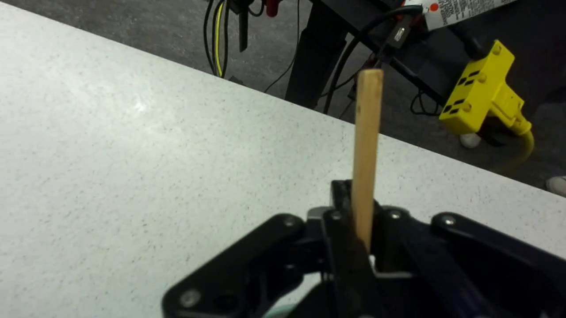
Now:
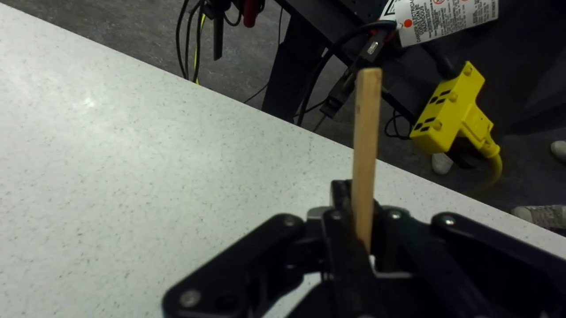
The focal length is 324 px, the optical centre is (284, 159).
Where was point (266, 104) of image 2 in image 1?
[290, 90]
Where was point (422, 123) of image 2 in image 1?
[452, 106]
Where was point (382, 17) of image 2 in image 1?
[407, 1]
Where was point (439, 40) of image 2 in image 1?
[467, 21]
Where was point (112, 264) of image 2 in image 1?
[174, 250]
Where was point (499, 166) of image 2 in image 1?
[530, 142]
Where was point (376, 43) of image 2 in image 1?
[402, 29]
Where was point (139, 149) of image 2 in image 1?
[188, 147]
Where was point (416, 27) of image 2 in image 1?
[443, 10]
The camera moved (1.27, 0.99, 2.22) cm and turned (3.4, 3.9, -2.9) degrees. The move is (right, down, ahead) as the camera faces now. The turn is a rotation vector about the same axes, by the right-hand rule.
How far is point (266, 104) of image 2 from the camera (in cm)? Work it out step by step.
Same point in image 1: (290, 90)
Lens distortion: small
Without the rotation = (290, 90) rotated by (-3.4, -3.9, 2.9) degrees = (271, 110)
Disparity in y = 110 − 104 = 6 px, too small to triangulate
Depth ≈ 79.0 cm
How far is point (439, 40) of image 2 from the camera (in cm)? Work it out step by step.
Same point in image 1: (467, 21)
Lens distortion: small
Without the rotation = (467, 21) rotated by (-3.4, -3.9, 2.9) degrees = (441, 56)
Disparity in y = 56 − 40 = 16 px
Pixels from centre = 56 − 159 = -103 px
Depth = (focal length × move down − pixels from centre × move ahead) / disparity = (324 × 0.99 − (-103) × 2.22) / 16 = (320.76 − (-228.66)) / 16 = 549.42 / 16 = 34.3 cm
